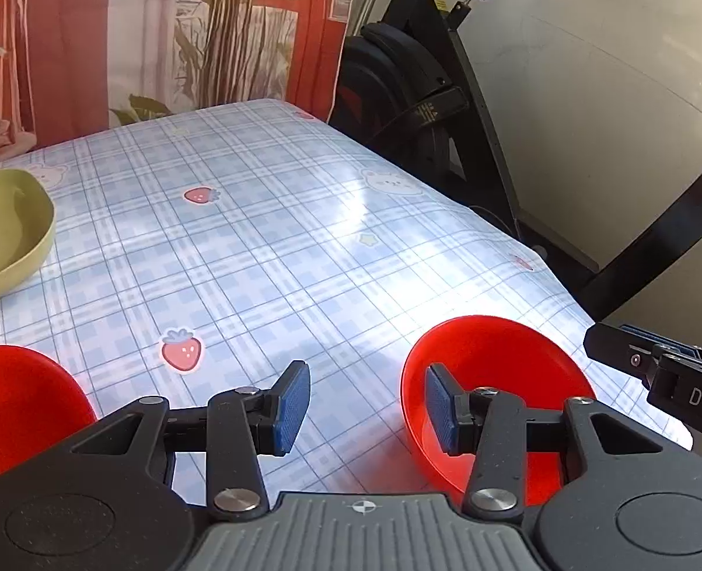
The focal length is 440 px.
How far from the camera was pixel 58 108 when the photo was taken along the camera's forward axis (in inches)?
17.84

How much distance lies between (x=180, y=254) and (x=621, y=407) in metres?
0.351

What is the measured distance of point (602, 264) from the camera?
82.1cm

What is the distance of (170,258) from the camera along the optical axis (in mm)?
298

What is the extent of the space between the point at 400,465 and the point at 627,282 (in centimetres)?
48.1

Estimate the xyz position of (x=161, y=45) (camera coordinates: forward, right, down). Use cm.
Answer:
(48.6, -25.9, -32.1)

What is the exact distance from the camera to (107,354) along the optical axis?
0.232 metres

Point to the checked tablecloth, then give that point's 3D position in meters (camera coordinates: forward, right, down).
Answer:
(255, 235), at (0.334, -0.074, -0.039)

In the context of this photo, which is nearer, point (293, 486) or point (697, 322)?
point (293, 486)

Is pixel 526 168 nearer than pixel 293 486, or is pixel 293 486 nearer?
pixel 293 486

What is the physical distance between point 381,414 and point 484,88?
0.883 meters

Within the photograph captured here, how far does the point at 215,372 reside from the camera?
24.4 centimetres

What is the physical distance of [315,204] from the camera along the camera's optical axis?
377mm

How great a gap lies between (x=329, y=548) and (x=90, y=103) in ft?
2.042

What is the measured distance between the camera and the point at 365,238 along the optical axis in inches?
14.11

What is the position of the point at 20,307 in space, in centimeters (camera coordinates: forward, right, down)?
(23.5, -22.6, 1.8)

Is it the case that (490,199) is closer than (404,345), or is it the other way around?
(404,345)

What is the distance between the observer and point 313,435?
0.751 ft
